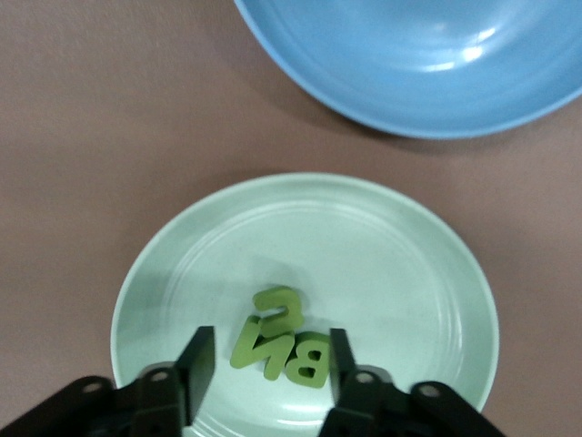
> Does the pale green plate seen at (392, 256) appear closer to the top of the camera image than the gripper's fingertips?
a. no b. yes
b
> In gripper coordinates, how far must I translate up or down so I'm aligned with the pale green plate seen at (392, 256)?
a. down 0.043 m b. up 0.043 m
b
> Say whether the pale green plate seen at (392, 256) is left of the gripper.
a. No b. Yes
a
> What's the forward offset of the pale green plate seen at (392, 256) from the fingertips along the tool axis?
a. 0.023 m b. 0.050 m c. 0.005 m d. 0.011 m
a
